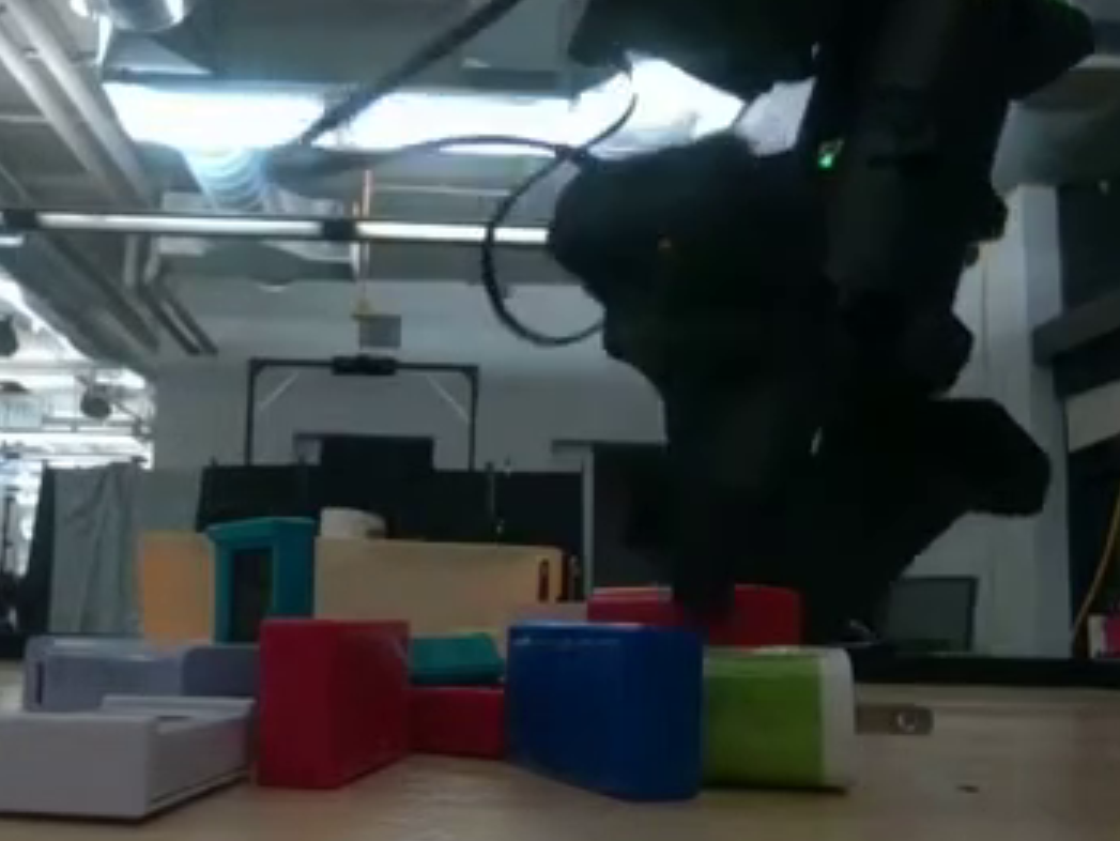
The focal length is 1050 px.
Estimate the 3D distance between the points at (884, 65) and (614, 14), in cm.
7.7
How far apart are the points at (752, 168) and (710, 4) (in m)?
0.09
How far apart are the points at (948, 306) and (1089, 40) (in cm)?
10.3
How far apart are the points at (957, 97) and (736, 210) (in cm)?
11.0
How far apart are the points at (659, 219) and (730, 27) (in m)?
0.10
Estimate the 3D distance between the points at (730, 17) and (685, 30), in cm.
1.3
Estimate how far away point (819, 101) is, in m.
0.31
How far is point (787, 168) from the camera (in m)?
0.31
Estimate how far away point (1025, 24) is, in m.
0.30
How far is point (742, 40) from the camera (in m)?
0.30
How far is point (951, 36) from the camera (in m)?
0.29
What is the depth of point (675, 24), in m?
0.30
